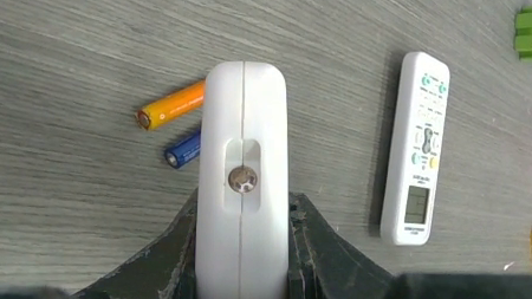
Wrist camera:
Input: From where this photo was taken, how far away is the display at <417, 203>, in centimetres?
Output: 35.4 centimetres from the camera.
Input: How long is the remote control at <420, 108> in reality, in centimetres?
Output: around 12.9 centimetres
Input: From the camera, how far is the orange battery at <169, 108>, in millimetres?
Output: 220 millimetres, roughly.
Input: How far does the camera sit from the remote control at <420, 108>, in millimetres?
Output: It's 344 millimetres away.
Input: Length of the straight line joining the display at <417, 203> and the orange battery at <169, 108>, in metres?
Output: About 0.208 metres.
